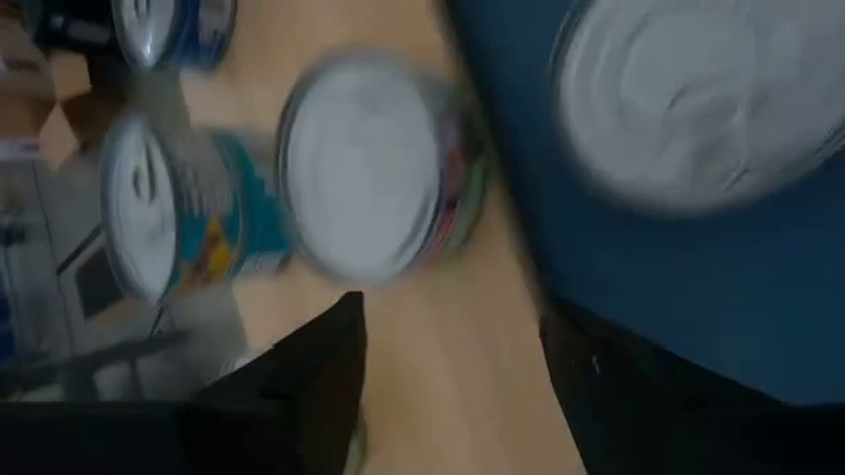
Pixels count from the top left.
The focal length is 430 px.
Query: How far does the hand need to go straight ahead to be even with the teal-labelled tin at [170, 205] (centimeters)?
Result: 6.9 cm
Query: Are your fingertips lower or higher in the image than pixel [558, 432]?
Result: higher
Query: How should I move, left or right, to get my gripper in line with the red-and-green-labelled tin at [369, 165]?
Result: left
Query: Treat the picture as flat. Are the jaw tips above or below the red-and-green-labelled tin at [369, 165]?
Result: below
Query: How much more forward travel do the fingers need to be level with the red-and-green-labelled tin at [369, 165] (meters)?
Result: 0.048 m
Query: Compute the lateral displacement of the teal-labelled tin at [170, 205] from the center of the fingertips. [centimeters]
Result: left 11.2 cm
